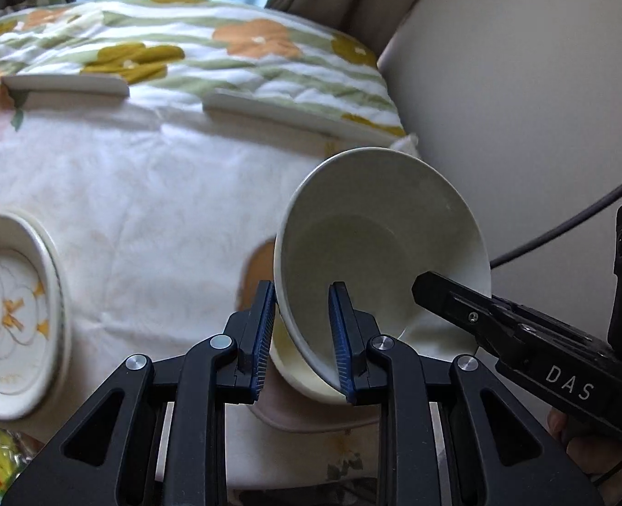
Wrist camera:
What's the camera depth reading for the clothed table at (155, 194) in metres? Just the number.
0.23
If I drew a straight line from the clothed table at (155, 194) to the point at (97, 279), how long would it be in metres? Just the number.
0.10
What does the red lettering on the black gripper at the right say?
The lettering is white; it says DAS.
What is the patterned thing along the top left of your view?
Fabric with flowers and stripes, like bedding.
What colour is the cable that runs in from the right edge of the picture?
The cable is black.
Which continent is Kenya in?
Africa.
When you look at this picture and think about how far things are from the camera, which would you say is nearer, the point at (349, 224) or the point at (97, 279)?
point at (349, 224)
